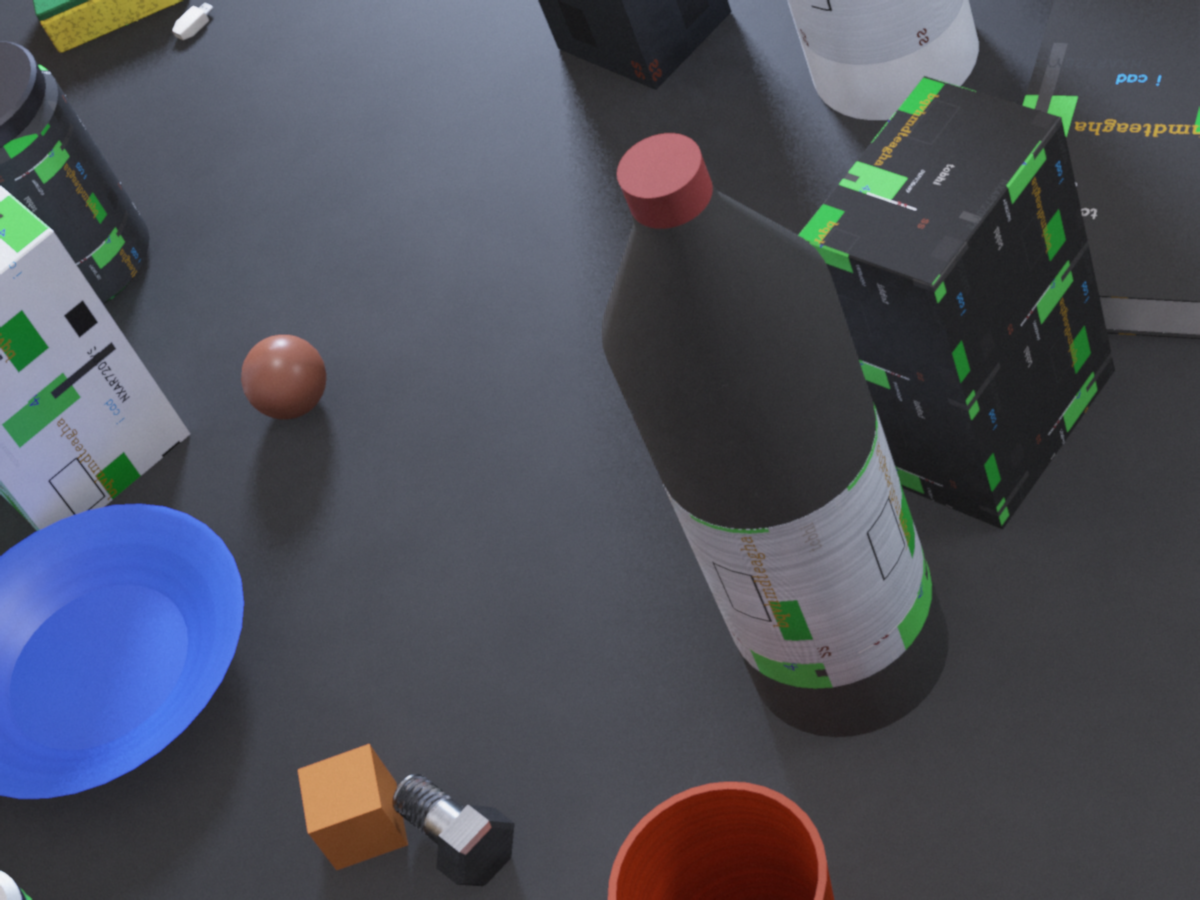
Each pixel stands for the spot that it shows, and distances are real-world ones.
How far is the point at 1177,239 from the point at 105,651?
1.784ft

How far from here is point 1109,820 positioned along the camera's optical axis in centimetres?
101.3

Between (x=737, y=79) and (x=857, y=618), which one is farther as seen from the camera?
(x=737, y=79)

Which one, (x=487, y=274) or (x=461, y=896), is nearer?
(x=461, y=896)

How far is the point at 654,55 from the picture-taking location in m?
1.34

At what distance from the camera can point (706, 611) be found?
1133 mm

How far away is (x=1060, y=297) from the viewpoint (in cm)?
107.8

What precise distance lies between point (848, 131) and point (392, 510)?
307mm

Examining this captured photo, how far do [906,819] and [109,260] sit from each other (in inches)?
22.18

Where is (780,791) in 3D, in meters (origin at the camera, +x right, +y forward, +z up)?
(0.077, 1.065, -0.145)

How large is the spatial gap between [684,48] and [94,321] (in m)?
0.36

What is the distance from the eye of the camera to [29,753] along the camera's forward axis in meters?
1.19

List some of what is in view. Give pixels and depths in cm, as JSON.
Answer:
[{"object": "plate", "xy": [109, 643], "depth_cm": 121.9}, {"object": "block", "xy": [351, 807], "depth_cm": 108.2}]

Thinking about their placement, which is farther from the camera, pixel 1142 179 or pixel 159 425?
pixel 159 425

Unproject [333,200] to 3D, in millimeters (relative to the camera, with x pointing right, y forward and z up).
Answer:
(-146, 1372, 136)

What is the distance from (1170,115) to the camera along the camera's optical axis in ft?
3.92

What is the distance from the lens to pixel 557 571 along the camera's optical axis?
1.17 m

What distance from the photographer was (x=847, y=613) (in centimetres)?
100.4
